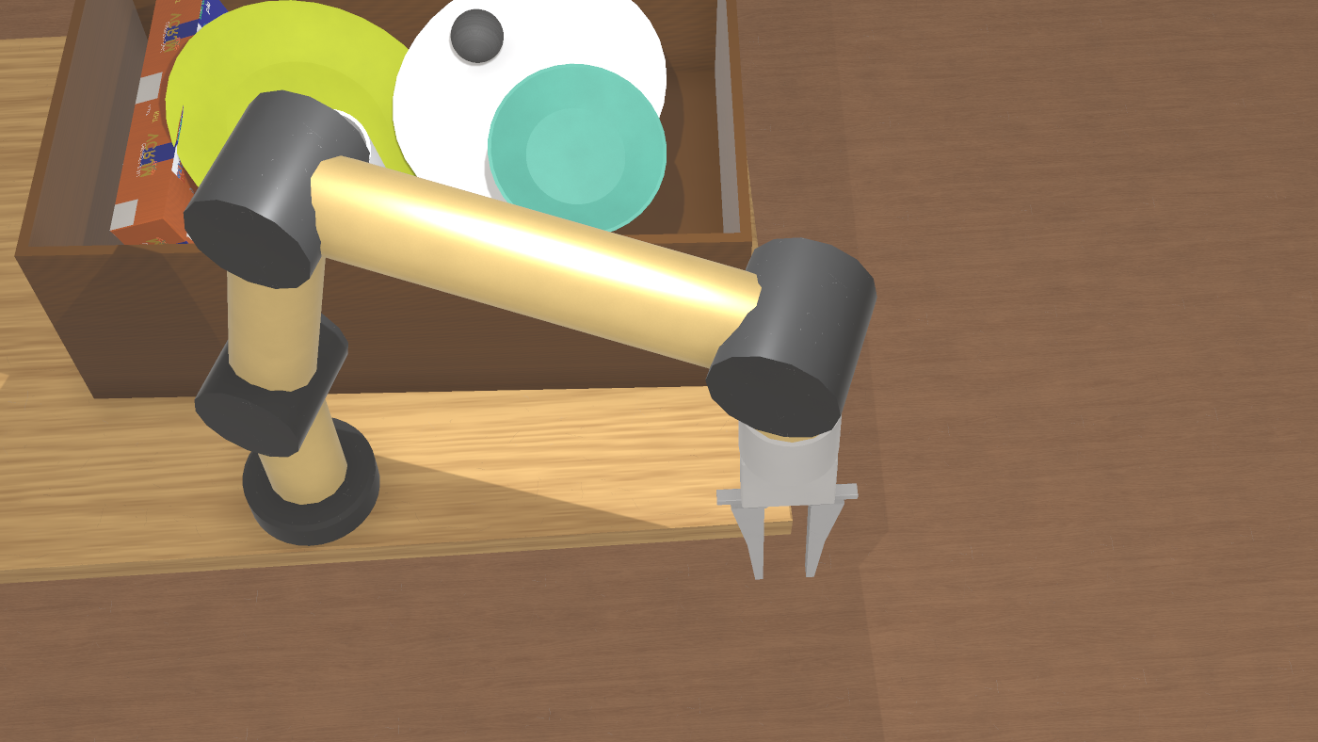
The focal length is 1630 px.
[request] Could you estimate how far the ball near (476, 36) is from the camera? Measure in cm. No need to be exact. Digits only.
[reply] 149
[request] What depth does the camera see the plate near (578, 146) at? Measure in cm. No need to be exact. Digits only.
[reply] 144
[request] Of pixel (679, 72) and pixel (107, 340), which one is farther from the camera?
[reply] pixel (679, 72)
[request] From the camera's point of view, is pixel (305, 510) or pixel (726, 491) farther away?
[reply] pixel (305, 510)
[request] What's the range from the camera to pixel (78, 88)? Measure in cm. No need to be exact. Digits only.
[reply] 146
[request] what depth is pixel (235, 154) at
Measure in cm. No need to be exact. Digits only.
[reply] 104
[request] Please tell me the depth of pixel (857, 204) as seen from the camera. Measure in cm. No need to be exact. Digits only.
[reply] 281
